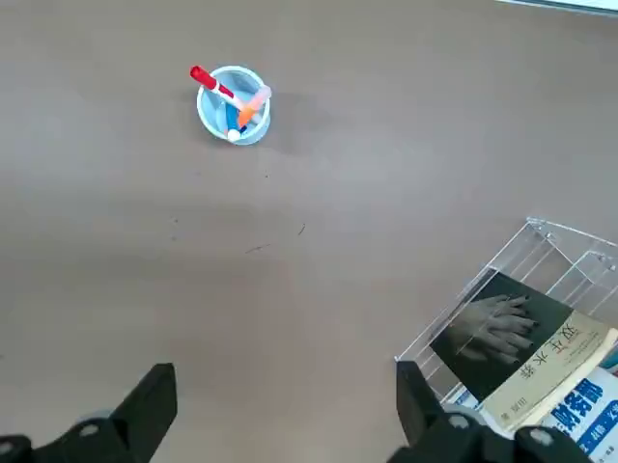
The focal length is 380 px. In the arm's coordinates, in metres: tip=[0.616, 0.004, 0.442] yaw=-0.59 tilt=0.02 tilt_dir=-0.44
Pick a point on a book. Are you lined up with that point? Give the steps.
Book: at (516, 346)
Going straight down, the gripper lands at: (299, 237)
Gap right in the image ~ 0.280 m
Gap up in the image ~ -0.133 m
Image right, in the arm's axes = (cos(yaw), sin(yaw)) = (cos(-0.59), sin(-0.59)) = (0.831, -0.556)
Image up, in the arm's axes = (-sin(yaw), cos(yaw)) = (0.556, 0.831)
Move = gap right * image right + gap up * image up = 0.280 * (0.831, -0.556) + (-0.133) * (0.556, 0.831) = (0.159, -0.266) m
Target = tip + move = (0.616, 0.004) + (0.159, -0.266) = (0.775, -0.262) m
Distance to move = sqrt(0.159**2 + (-0.266)**2) = 0.310 m
Lined up (within 0.02 m)? 0.310 >= 0.02, so no
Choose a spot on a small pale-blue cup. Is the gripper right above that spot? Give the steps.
Small pale-blue cup: at (238, 79)
Going straight down, the gripper lands at: (299, 237)
Gap right in the image ~ -0.074 m
Gap up in the image ~ 0.217 m
Image right, in the arm's axes = (cos(yaw), sin(yaw)) = (cos(-0.59), sin(-0.59)) = (0.831, -0.556)
Image up, in the arm's axes = (-sin(yaw), cos(yaw)) = (0.556, 0.831)
Move = gap right * image right + gap up * image up = -0.074 * (0.831, -0.556) + 0.217 * (0.556, 0.831) = (0.059, 0.221) m
Target = tip + move = (0.616, 0.004) + (0.059, 0.221) = (0.675, 0.225) m
Distance to move = sqrt(0.059**2 + 0.221**2) = 0.229 m
Lined up (within 0.02 m)? 0.229 >= 0.02, so no
